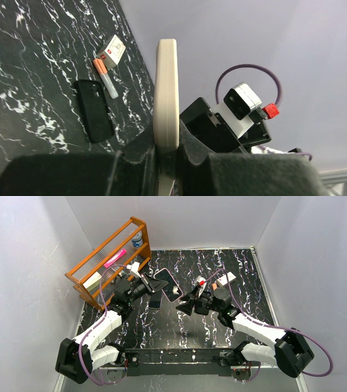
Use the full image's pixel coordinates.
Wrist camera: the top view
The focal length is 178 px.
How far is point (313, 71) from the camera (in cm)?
61.6
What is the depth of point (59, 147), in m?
0.32
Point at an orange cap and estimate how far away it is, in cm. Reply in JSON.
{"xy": [100, 67], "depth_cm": 47.8}
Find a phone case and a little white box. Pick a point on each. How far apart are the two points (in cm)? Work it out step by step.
Phone case: at (96, 113), depth ≈ 42.4 cm
Little white box: at (112, 49), depth ≈ 52.0 cm
Offset across the image ≈ 18.1 cm
Depth offset = 52.0 - 42.4 = 9.6 cm
Distance = √(offset across the image² + depth offset²) = √(18.1² + 9.6²) = 20.5 cm
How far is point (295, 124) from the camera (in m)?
0.68
